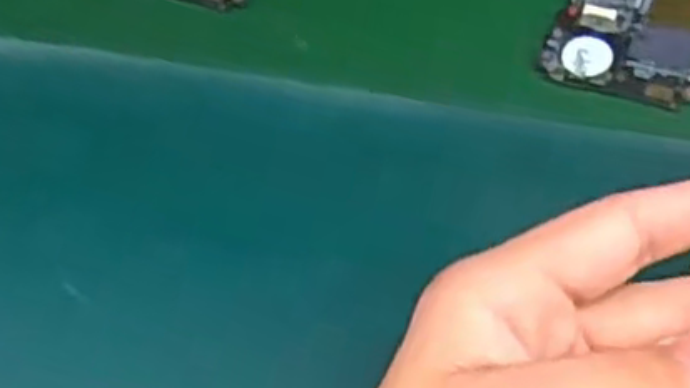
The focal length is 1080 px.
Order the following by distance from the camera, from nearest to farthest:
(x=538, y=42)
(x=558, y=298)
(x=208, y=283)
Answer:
(x=558, y=298)
(x=208, y=283)
(x=538, y=42)

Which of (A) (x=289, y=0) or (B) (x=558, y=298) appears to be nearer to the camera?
(B) (x=558, y=298)

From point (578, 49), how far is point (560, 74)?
1.4cm

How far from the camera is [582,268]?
0.265 metres

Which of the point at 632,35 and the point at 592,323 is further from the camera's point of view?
the point at 632,35

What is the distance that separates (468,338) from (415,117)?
16.7cm

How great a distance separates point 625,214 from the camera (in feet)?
0.878

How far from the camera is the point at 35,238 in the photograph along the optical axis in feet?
1.361

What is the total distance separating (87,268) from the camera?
404 mm

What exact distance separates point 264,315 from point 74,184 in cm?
9.0

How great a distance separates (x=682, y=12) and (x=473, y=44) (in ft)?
0.283

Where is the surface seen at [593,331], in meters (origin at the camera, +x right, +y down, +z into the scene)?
(0.065, 0.036, 0.275)

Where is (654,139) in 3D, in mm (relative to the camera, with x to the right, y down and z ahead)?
(117, -21, 397)

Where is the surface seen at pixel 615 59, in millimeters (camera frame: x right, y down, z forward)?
(108, -54, 421)

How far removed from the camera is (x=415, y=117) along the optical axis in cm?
40.5

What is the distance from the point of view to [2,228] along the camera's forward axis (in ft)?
1.376

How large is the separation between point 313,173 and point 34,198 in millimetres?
107

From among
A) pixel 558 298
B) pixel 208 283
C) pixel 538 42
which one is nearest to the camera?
pixel 558 298

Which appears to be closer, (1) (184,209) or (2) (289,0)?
(1) (184,209)

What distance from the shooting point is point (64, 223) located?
0.413 meters

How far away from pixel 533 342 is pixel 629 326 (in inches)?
1.36

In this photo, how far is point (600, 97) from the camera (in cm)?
41.2

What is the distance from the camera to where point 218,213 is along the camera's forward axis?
1.302ft
